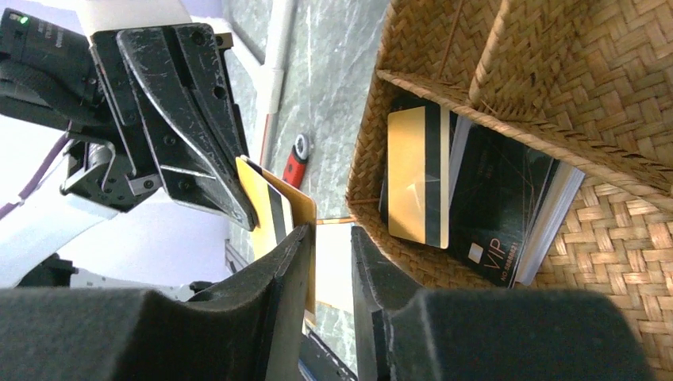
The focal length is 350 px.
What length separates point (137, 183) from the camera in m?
0.21

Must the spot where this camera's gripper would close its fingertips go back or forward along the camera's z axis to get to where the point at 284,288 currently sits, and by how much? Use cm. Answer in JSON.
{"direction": "back", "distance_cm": 6.1}

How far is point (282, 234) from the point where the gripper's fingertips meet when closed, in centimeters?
2.3

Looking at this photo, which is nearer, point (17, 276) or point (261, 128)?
point (17, 276)

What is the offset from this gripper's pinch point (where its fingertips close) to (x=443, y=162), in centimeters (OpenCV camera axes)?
(6.4, -3.4, 5.1)

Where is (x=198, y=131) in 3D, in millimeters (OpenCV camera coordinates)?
(-78, -31, 185)

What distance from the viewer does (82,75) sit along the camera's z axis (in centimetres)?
23.7

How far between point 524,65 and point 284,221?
136mm

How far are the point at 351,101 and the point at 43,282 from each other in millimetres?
427

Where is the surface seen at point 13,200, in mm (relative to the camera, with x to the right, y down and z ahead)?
(-309, 11, 320)

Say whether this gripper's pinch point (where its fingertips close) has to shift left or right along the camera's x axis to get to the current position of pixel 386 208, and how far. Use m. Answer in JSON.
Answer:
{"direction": "right", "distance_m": 0.038}

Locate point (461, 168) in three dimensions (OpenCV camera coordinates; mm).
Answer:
(76, -13, 219)

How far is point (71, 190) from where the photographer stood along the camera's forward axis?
29.2cm

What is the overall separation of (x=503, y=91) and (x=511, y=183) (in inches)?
2.07

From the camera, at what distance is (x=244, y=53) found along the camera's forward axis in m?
0.63

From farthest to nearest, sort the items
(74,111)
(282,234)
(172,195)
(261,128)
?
(261,128)
(74,111)
(172,195)
(282,234)

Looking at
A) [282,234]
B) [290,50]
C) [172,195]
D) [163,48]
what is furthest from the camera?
[290,50]

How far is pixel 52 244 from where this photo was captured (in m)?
0.33

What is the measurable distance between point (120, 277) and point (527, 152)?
929 mm

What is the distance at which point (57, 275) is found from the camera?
16.87 inches

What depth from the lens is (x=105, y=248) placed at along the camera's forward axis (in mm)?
795

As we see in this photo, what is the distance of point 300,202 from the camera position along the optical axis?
15.0 centimetres

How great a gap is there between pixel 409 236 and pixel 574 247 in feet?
0.30

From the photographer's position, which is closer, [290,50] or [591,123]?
[591,123]

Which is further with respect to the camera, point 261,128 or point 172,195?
point 261,128

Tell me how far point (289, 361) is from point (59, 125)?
0.896 feet

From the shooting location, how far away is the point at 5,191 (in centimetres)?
69.6
